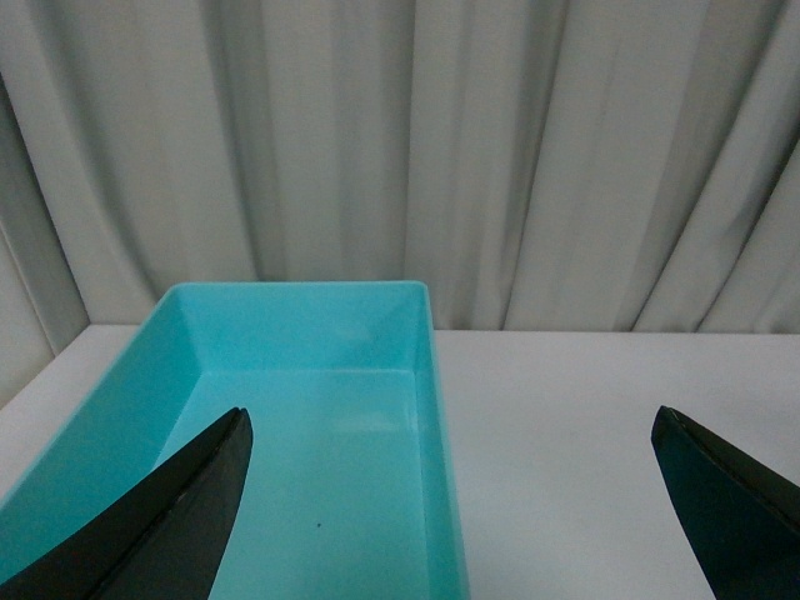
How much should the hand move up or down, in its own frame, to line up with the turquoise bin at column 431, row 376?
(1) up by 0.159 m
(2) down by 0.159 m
(2) down by 0.159 m
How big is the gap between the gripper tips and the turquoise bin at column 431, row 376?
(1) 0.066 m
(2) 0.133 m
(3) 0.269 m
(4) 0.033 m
(3) 0.269 m
